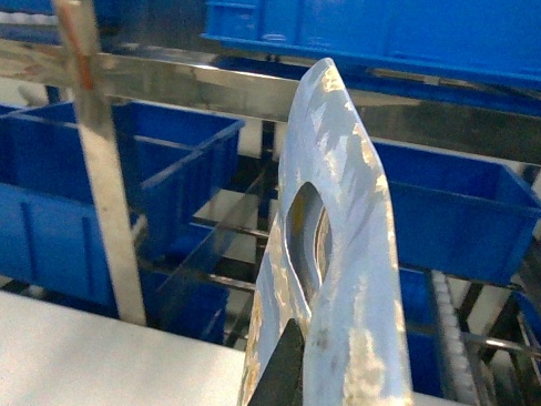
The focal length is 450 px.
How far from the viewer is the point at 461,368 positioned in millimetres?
624

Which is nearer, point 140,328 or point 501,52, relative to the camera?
point 501,52

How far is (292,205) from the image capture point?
4.40 inches

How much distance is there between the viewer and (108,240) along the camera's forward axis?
0.490 metres

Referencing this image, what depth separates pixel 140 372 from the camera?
0.518m

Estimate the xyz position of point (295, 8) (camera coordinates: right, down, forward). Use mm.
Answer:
(18, -140, 327)

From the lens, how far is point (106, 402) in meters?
0.482

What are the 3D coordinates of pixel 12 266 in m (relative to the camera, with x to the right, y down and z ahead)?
(-0.400, 0.099, 0.676)

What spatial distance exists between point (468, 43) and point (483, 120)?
0.185ft

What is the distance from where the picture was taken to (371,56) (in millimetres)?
324

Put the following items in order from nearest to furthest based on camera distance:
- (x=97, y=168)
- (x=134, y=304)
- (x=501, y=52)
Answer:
(x=501, y=52) < (x=97, y=168) < (x=134, y=304)

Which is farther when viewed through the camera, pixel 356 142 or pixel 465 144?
pixel 465 144

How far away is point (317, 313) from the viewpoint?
79mm

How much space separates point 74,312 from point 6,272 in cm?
18.1

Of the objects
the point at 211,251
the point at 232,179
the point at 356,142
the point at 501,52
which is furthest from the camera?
the point at 232,179

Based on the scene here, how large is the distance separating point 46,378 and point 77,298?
185 mm

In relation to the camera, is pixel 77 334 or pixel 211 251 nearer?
pixel 77 334

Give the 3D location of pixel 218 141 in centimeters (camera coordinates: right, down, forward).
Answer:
(-11.6, -13.6, 99.9)

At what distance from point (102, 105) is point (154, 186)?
31.6 centimetres

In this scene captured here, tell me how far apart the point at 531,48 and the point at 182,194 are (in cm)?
65.0

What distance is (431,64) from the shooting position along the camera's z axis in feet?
1.035

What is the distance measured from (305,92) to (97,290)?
61.7 cm

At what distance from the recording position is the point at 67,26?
1.188ft
